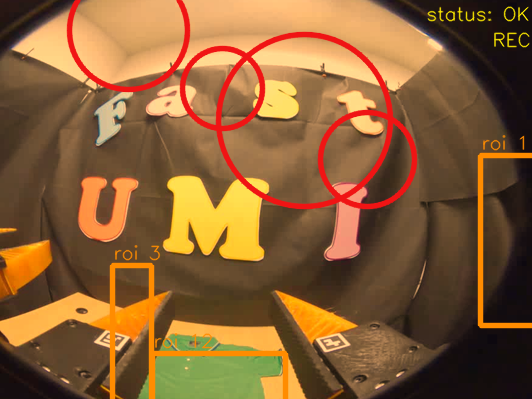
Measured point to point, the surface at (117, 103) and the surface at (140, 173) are 54.2 centimeters apart.
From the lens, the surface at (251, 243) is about 63.0 centimeters away.
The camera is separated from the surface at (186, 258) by 59.4 centimeters.
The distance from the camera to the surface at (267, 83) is 80.0 centimeters.
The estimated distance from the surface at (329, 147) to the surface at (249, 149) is 32.6 centimeters.
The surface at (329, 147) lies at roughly 74.4 centimeters from the camera.
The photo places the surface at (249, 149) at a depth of 70.8 centimeters.
